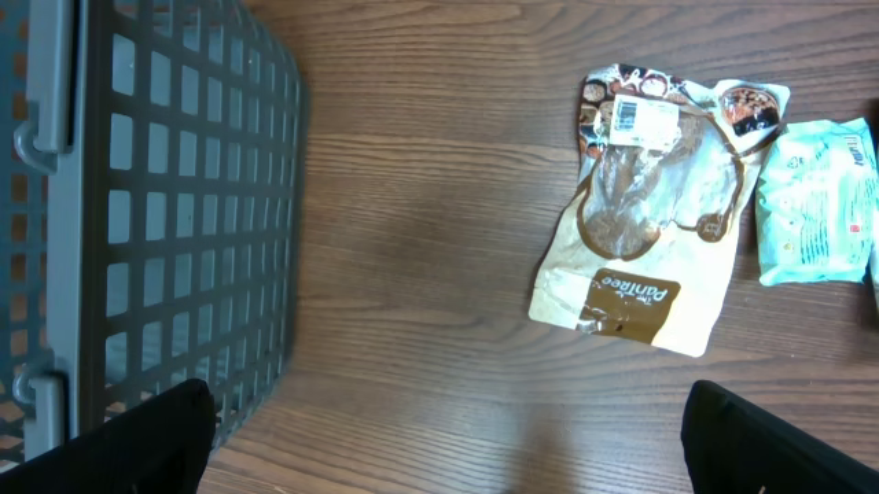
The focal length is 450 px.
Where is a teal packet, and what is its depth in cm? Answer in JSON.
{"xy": [822, 199], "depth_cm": 33.5}
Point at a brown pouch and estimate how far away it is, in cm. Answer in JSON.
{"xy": [653, 206], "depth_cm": 36.4}
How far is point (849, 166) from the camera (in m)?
0.330
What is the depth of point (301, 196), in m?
0.450
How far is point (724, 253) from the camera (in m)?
0.365
